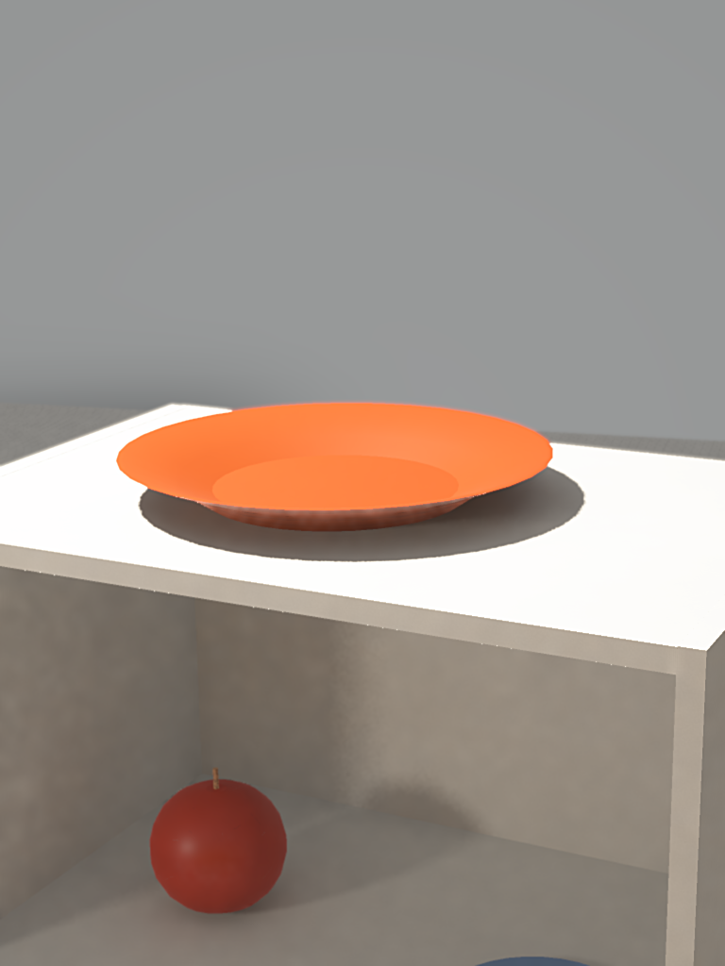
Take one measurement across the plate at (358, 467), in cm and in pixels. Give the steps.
True size ~ 18.0 cm
Edge pixels: (118, 467), (545, 467)
Size in the image = 545 - 118 = 427 px
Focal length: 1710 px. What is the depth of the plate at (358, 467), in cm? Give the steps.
Depth = focal length * true size / size in the image = 1710 * 18.0 / 427 = 72.1 cm
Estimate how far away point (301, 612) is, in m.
0.628
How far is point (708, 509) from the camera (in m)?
0.719
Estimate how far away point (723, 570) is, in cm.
64.0
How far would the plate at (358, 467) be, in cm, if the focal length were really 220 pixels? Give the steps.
Depth = focal length * true size / size in the image = 220 * 18.0 / 427 = 9.3 cm
